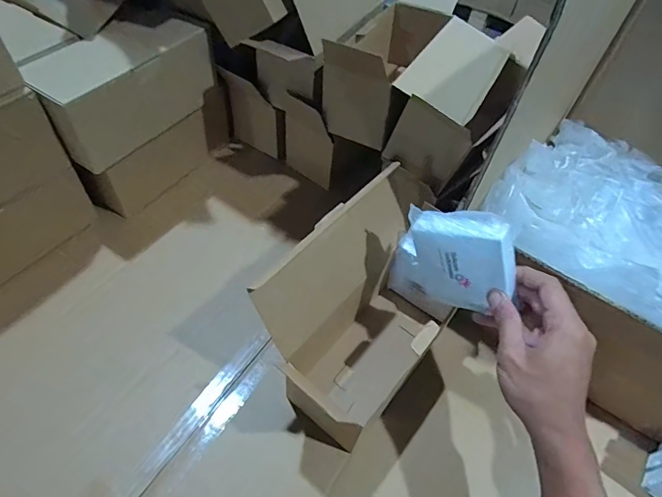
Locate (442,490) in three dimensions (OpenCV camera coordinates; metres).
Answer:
(0.108, 0.235, 0.412)

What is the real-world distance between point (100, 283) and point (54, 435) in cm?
17.5

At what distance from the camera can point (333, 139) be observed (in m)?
0.583

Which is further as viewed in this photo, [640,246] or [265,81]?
[265,81]

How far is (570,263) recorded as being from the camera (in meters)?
0.423

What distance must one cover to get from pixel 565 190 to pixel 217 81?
1.553ft

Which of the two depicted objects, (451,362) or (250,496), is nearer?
(250,496)

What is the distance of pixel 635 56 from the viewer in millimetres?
510

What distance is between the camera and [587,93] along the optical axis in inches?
21.83

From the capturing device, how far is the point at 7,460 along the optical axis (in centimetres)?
39.5

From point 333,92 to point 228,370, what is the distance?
353mm

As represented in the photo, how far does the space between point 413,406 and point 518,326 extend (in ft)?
0.551

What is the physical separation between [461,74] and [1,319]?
63.8 centimetres

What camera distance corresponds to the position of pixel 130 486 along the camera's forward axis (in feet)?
1.309

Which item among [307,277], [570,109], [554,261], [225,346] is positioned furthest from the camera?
[570,109]

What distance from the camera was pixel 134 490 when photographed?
397mm

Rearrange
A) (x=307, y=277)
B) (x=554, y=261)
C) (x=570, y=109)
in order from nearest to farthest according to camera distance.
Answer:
(x=307, y=277) → (x=554, y=261) → (x=570, y=109)

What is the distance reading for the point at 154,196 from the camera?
24.44 inches

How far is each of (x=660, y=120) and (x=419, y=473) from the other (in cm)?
52.5

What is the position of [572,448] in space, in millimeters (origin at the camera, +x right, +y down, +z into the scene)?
(174, 144, 306)

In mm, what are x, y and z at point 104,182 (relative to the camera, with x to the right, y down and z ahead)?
(-283, -82, 531)

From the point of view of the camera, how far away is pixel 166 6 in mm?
563

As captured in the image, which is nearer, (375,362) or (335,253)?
(335,253)
